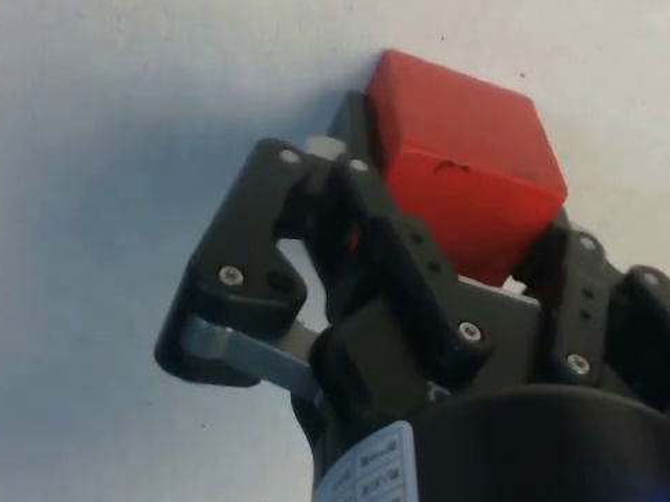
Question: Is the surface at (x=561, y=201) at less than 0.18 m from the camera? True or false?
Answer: false

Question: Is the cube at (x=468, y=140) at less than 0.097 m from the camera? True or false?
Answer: false

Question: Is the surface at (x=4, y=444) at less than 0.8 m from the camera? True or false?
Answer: true

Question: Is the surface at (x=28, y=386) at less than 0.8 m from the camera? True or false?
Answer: true

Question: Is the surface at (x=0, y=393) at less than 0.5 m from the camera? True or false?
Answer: true

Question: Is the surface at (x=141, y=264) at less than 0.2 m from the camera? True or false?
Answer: false

